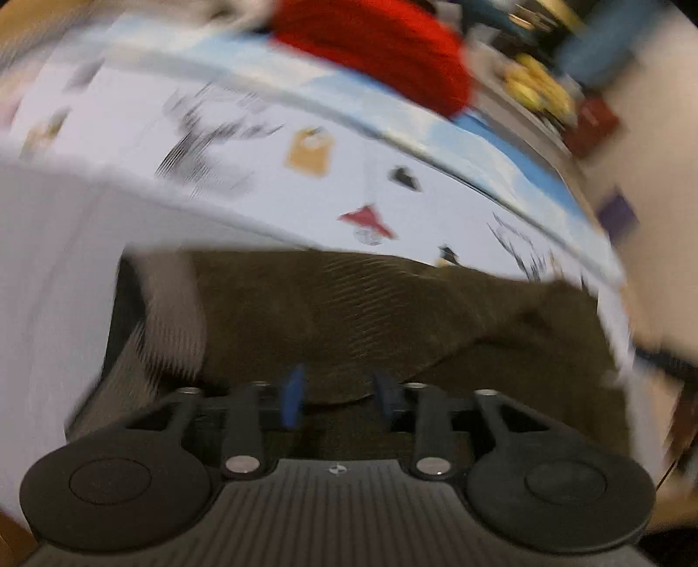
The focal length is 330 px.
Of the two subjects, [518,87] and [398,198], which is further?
[518,87]

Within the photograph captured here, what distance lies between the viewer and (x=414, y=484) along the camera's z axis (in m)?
0.054

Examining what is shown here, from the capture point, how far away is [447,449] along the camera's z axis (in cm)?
6.4

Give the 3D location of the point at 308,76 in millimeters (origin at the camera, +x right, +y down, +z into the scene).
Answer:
(-71, -467, 596)

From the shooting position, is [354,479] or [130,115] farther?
[130,115]

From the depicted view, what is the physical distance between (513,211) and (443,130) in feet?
0.896

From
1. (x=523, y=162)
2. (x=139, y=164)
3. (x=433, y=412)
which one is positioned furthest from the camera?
(x=523, y=162)

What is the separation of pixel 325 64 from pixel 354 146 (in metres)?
0.364

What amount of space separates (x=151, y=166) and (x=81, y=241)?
12.5 centimetres

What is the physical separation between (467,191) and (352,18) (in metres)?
0.495

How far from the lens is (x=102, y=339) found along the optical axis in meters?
0.194

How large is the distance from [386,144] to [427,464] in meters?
0.599

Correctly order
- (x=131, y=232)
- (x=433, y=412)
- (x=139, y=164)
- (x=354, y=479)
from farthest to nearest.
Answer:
(x=139, y=164) → (x=131, y=232) → (x=433, y=412) → (x=354, y=479)

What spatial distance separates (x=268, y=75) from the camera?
1.698 feet

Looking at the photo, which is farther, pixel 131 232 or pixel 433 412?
pixel 131 232

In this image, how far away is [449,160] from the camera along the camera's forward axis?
643 mm

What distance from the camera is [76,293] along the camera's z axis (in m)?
0.198

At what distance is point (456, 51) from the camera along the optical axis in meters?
0.637

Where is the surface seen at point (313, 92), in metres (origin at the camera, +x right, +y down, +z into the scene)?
(-0.053, -0.383, 0.545)

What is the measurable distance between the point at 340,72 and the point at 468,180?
1.347 feet

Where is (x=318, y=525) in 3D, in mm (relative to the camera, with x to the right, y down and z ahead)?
(-4, 40, 44)

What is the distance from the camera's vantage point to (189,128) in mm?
357

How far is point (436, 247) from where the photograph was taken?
448mm
